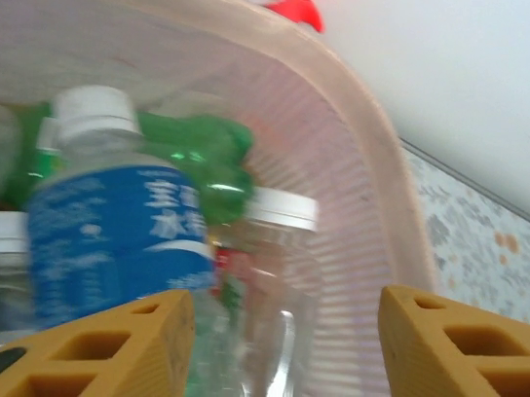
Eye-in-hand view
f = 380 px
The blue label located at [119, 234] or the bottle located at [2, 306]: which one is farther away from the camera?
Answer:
bottle
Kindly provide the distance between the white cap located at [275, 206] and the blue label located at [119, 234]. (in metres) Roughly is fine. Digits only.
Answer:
0.09
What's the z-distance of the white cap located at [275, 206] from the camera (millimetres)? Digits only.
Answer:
197
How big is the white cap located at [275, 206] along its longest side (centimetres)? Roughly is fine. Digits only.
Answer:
4
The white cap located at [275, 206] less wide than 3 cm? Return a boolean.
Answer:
true
